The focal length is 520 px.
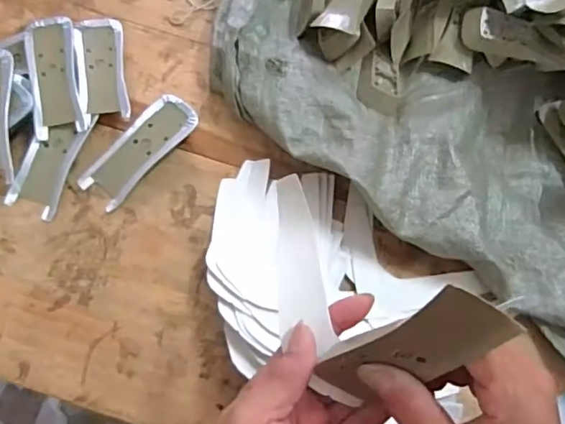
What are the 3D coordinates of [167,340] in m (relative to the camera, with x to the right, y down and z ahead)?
(-0.094, 0.105, 0.424)

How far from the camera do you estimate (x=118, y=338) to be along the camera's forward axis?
423 mm

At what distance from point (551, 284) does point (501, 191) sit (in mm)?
93

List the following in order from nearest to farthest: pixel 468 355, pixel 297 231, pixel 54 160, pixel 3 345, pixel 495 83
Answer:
pixel 468 355 < pixel 297 231 < pixel 3 345 < pixel 54 160 < pixel 495 83

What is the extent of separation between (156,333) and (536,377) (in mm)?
293

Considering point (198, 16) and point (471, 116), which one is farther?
point (198, 16)

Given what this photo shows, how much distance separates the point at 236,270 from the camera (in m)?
0.42

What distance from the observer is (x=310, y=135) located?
1.532ft

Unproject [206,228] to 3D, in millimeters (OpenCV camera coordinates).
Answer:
(-68, 15, 464)

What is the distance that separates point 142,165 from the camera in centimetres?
47.2

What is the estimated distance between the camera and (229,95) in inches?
19.01

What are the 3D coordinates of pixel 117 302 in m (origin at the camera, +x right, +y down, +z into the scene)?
(-0.138, 0.076, 0.432)

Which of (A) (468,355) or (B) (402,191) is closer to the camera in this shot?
(A) (468,355)

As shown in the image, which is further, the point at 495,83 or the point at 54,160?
the point at 495,83

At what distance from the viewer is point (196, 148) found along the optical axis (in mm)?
489

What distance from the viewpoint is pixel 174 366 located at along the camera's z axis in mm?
415

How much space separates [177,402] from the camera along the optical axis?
40.5 cm

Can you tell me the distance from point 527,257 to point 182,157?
0.33 m

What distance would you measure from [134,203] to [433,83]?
0.31 metres

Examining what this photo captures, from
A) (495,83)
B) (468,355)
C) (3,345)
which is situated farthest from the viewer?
(495,83)

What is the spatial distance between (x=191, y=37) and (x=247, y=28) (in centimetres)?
6.5

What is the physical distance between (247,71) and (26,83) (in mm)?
201

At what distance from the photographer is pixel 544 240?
46.8 cm
